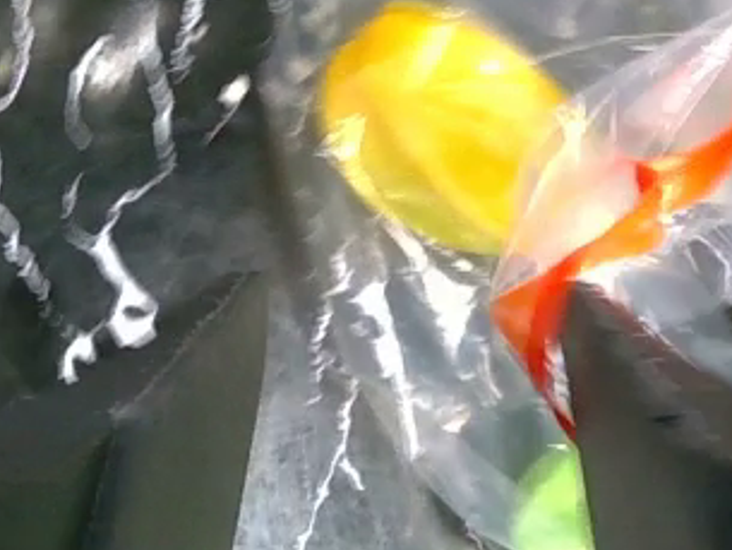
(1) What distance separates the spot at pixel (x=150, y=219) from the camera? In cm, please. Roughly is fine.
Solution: around 25 centimeters
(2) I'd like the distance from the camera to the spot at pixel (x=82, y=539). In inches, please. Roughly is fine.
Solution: around 3 inches
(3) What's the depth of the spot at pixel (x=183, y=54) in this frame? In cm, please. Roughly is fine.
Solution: around 25 centimeters
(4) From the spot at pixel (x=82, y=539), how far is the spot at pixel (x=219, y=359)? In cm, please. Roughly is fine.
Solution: around 5 centimeters
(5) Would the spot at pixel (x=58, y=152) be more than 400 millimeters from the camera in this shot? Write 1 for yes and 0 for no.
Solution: 0
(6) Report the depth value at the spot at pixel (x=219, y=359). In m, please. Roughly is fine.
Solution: around 0.13 meters
